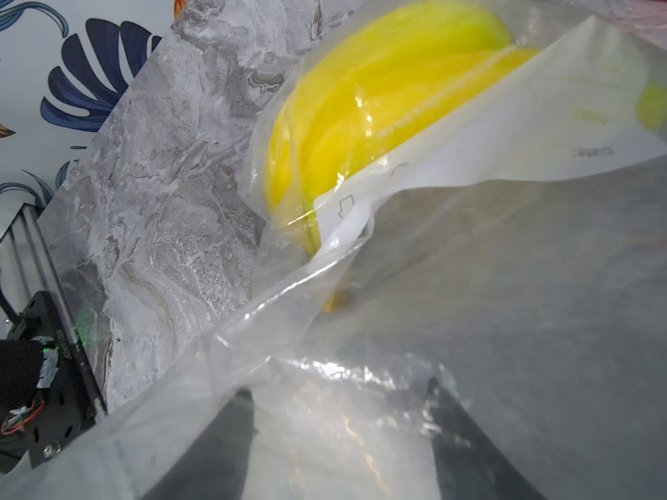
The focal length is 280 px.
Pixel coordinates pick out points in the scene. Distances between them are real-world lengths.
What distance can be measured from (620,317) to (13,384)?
472 millimetres

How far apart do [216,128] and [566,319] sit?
344mm

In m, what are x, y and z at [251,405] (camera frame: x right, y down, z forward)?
(-0.025, 0.044, 0.086)

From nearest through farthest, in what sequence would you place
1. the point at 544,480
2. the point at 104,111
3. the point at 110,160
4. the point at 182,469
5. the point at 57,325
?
the point at 182,469, the point at 544,480, the point at 57,325, the point at 110,160, the point at 104,111

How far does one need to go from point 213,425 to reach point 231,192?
0.760 ft

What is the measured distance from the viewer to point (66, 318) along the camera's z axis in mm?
332

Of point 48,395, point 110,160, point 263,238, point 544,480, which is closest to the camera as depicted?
point 544,480

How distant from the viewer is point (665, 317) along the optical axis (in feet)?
0.422

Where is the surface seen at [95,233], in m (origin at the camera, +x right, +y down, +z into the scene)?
(-0.296, -0.019, 0.359)

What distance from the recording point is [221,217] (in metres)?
0.272

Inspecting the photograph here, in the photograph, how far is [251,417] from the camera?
0.268 ft

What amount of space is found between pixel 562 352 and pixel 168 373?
285 mm

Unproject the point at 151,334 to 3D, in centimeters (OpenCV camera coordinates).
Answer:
(-17.0, 7.3, 26.9)

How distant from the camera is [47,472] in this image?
0.258 meters

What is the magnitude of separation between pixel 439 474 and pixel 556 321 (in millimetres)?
128

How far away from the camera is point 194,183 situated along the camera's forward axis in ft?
0.997

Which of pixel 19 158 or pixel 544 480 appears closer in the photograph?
pixel 544 480

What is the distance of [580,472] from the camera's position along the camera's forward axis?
5.03 inches

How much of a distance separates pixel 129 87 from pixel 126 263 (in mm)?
289

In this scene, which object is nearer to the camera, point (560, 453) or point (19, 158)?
point (560, 453)

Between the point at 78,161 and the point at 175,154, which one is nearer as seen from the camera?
the point at 175,154

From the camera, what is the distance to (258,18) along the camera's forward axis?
0.339m

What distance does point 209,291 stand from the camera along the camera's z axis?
0.253 m
